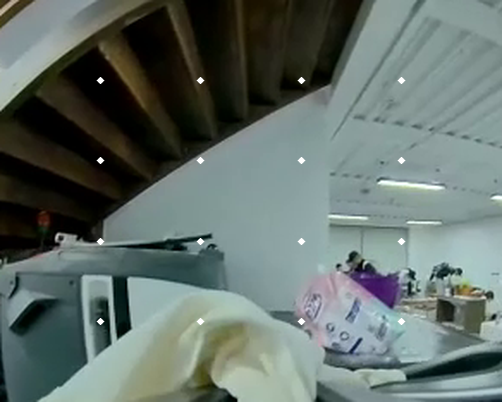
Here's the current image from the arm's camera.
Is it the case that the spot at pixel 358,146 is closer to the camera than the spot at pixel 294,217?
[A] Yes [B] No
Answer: [B]
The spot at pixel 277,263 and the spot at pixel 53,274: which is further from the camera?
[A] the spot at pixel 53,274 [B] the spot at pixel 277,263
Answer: [B]
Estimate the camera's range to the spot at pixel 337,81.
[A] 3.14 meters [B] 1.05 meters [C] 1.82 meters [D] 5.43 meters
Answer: [C]
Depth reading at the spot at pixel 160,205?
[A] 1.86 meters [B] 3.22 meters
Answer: [A]
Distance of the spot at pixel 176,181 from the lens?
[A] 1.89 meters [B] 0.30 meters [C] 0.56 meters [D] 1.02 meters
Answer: [A]
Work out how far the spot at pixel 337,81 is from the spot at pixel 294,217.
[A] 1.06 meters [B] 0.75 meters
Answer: [A]
